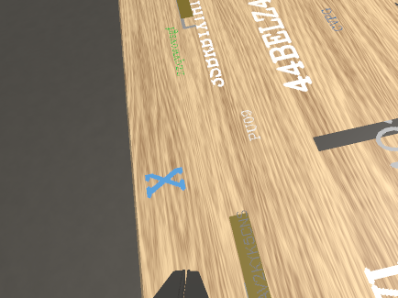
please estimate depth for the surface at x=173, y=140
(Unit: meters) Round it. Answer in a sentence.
The range from the camera to the surface at x=173, y=140 is 0.28 m.
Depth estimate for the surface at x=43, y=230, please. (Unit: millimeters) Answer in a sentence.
The range from the camera to the surface at x=43, y=230 is 1173 mm.
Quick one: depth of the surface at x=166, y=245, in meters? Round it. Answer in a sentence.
The camera is separated from the surface at x=166, y=245 by 0.23 m.
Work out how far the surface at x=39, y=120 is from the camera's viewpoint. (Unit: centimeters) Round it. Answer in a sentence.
The distance from the camera to the surface at x=39, y=120 is 147 cm.
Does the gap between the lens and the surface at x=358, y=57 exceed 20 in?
no
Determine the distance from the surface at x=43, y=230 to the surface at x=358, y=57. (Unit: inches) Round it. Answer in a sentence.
The straight-line distance between the surface at x=43, y=230 and the surface at x=358, y=57 is 47 in.
